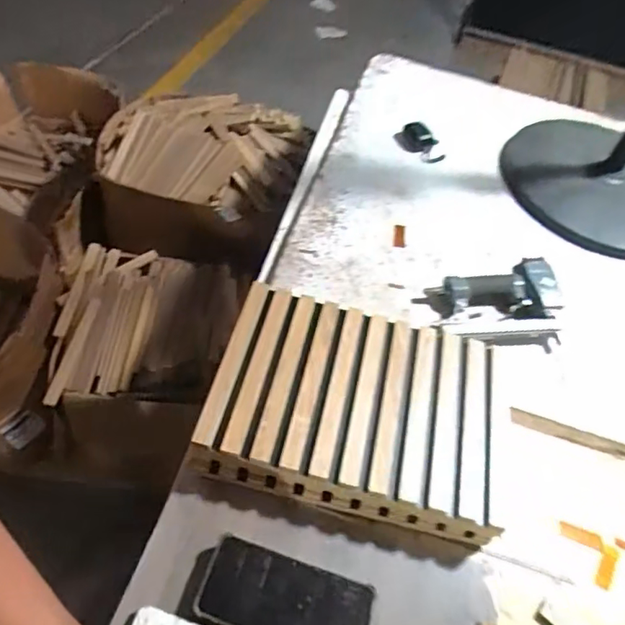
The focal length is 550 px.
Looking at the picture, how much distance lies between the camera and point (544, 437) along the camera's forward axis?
27.44 inches

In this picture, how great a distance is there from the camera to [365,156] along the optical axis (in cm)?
97.7

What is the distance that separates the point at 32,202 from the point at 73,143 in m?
0.227

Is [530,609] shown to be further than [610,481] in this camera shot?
No

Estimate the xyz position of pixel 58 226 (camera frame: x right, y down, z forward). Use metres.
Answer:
(-0.556, -0.188, 1.191)

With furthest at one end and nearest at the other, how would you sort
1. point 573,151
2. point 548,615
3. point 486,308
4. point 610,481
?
point 573,151 → point 486,308 → point 610,481 → point 548,615

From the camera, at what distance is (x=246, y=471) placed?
0.594 meters

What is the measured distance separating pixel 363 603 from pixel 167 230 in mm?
964

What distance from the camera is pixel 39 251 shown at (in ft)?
3.737

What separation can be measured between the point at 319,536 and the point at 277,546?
0.050m

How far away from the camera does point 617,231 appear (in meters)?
0.959

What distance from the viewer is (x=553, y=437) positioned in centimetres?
70.1

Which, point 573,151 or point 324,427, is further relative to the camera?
point 573,151

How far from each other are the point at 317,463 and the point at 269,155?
0.899 m

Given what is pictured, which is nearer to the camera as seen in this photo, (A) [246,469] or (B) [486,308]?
(A) [246,469]

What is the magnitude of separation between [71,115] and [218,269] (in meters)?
0.808

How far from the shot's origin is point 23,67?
1564 mm

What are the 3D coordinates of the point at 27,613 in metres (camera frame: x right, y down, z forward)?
(-0.177, 0.186, 0.337)

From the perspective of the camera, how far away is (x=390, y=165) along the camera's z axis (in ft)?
3.256

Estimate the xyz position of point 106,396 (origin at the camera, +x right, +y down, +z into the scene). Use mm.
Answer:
(-395, 161, 1043)

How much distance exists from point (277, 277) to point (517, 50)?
84.64 inches

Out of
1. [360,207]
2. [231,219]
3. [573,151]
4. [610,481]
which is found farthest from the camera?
[231,219]

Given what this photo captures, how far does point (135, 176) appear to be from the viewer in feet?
4.040
